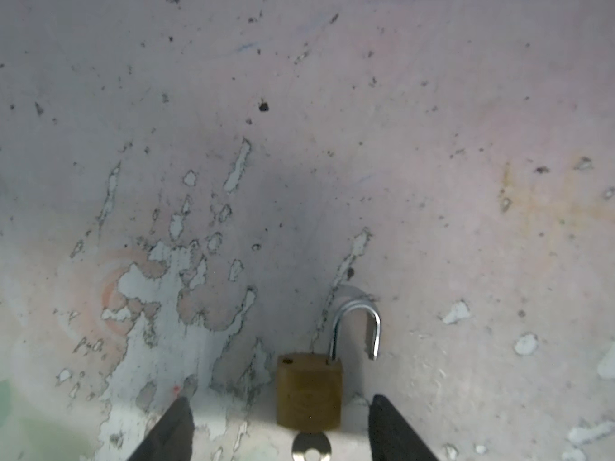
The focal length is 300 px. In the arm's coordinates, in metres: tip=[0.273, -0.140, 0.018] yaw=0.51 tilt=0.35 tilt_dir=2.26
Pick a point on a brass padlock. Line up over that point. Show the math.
Brass padlock: at (308, 392)
Spot straight below the gripper: (275, 401)
Offset right in the image ≈ 0.011 m
Offset up in the image ≈ 0.004 m
Image right, in the arm's axes = (cos(yaw), sin(yaw)) = (cos(0.51), sin(0.51)) = (0.873, 0.488)
Image up, in the arm's axes = (-sin(yaw), cos(yaw)) = (-0.488, 0.873)
Move = offset right · image right + offset up · image up = 0.011 · (0.873, 0.488) + 0.004 · (-0.488, 0.873) = (0.008, 0.009) m
Goal = tip + move = (0.273, -0.140) + (0.008, 0.009) = (0.281, -0.131) m
Length of the move = √(0.008² + 0.009²) = 0.012 m
Lined up already (within 0.02 m)? 0.012 < 0.02, so yes
